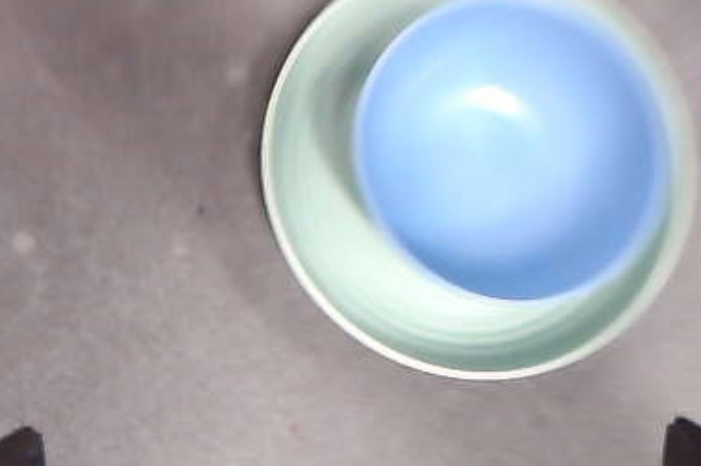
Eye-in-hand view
Query: How far apart are the fingertips and the blue bowl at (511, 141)?
Result: I estimate 30.2 centimeters.
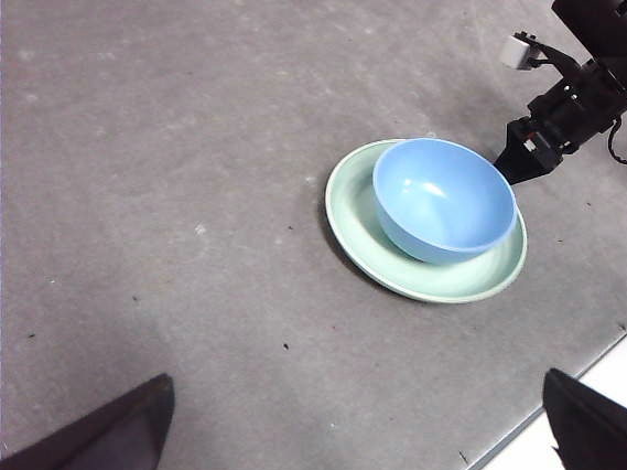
Query: How far apart are the fingertips and the green plate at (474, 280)?
Result: I estimate 36.1 centimeters.
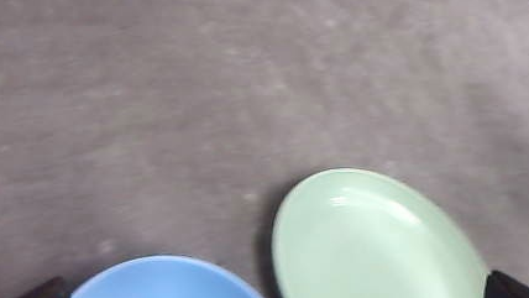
Query: How far apart are the fingertips and the green plate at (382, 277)?
Result: I estimate 34.4 centimeters.
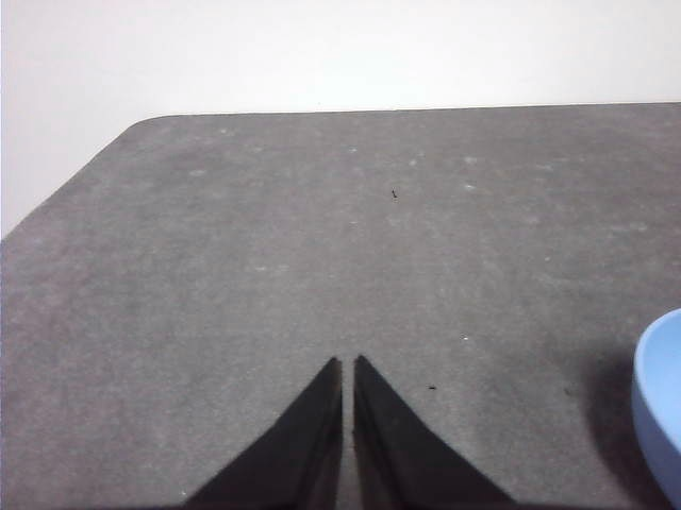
Query: How far apart are the fingertips and the blue bowl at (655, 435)?
Result: I estimate 14.1 centimeters.
